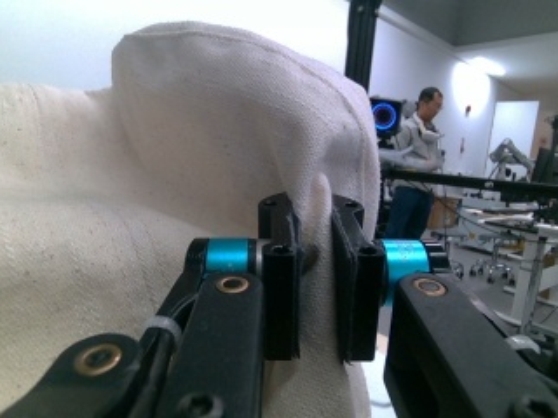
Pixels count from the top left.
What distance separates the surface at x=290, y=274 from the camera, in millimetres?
80mm
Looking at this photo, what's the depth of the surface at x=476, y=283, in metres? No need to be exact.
3.81m
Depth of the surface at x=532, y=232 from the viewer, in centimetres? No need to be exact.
203cm
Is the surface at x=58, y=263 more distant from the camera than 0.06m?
yes
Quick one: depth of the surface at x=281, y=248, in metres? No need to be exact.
0.08m
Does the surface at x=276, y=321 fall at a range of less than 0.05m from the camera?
no
